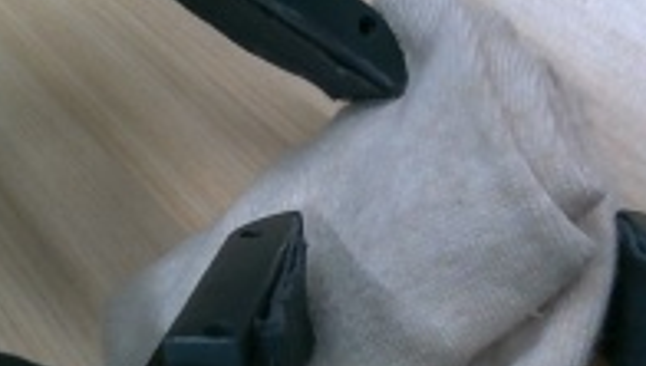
Out of pixel (x=581, y=90) and pixel (x=492, y=331), closest to the camera is pixel (x=492, y=331).
A string stretched from pixel (x=581, y=90) to pixel (x=70, y=163) would measure 115 mm.
The camera sees pixel (x=525, y=314) at a depth of 75 mm.
The distance between the lens and pixel (x=212, y=74) is 162 mm.
